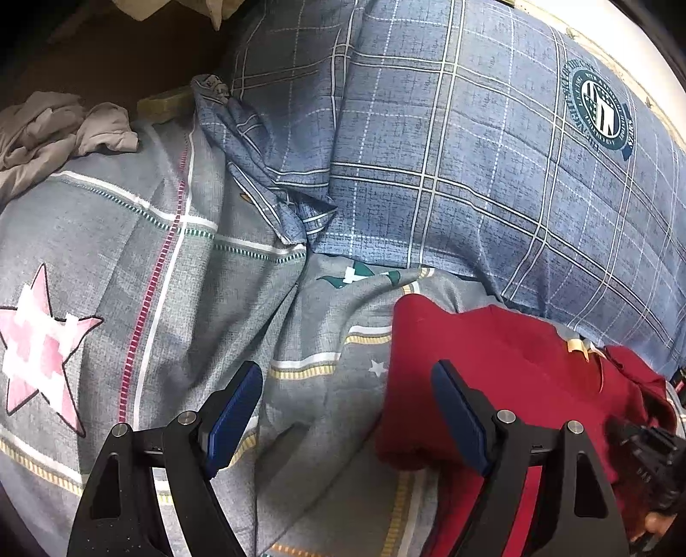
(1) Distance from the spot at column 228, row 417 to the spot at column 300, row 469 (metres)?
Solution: 0.087
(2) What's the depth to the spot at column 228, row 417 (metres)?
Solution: 0.076
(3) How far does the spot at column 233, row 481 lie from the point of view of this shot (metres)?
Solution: 0.117
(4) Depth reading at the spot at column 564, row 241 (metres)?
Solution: 0.242
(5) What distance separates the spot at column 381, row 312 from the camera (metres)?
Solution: 0.236
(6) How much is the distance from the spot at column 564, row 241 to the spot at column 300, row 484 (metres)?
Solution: 0.365
